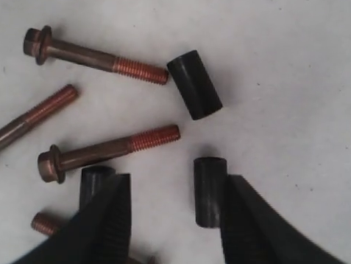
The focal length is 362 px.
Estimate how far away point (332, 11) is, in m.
0.202
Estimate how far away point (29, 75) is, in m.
0.196
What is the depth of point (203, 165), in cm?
18.0
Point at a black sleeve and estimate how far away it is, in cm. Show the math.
Location: (209, 189)
Opposite edges: (210, 157), (210, 228)
Size in pixels = 228 − 157 = 71 px
True size ≈ 3.4 cm
Depth = focal length × true size / size in pixels = 362 × 3.4 / 71 = 17.3 cm
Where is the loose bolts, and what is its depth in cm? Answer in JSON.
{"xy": [96, 61], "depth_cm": 18.2}
